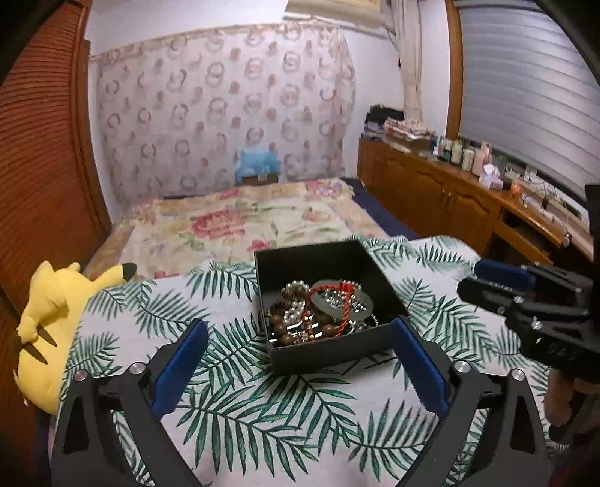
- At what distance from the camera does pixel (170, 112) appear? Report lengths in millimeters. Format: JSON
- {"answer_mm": 1388}
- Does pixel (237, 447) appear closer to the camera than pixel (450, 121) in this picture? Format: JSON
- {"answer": true}
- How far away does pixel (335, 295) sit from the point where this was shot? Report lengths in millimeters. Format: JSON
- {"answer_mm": 227}
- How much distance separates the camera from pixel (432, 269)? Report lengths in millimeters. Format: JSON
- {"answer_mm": 321}
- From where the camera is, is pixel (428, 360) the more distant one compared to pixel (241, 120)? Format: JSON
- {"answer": false}
